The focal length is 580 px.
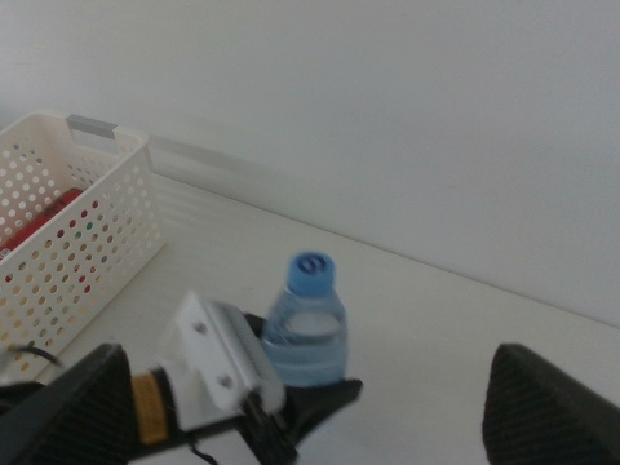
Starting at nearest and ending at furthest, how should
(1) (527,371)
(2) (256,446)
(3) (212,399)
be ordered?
(1) (527,371) < (3) (212,399) < (2) (256,446)

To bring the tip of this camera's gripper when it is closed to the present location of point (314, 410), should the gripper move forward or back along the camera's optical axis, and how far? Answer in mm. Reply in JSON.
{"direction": "forward", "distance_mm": 264}

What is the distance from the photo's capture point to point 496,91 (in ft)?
1.466

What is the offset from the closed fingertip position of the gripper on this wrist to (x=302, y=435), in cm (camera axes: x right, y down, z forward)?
(-0.4, 10.0, 26.4)

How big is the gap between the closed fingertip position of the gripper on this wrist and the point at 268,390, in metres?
0.217

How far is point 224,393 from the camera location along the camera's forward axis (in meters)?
0.324

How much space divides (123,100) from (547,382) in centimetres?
68.8

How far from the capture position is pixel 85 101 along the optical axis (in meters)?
0.753

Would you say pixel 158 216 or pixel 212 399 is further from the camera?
pixel 158 216

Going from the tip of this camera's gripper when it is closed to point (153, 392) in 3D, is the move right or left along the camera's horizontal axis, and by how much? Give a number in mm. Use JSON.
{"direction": "left", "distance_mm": 94}

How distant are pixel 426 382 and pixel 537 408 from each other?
42.9 cm

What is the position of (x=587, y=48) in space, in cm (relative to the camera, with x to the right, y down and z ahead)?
(17.9, -12.0, 39.5)

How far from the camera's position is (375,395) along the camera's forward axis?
505mm

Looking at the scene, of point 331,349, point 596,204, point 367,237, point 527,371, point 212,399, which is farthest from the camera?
point 367,237

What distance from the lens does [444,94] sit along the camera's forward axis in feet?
1.543

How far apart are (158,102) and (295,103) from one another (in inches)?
7.84

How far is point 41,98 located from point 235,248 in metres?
0.391

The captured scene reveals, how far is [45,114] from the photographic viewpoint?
2.126ft

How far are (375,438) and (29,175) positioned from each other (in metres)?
0.485

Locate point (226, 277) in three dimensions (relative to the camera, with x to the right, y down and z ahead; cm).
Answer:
(-9.0, 4.8, 62.9)

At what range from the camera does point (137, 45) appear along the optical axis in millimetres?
625

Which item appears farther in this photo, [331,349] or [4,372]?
[4,372]

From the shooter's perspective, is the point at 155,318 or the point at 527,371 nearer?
the point at 527,371

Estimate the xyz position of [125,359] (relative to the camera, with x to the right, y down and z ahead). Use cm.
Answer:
(-3.6, 2.5, 11.3)

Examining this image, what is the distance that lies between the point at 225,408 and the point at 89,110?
0.565 m

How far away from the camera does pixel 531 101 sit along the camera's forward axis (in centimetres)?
43.9

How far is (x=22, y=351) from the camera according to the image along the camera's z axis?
0.518 m
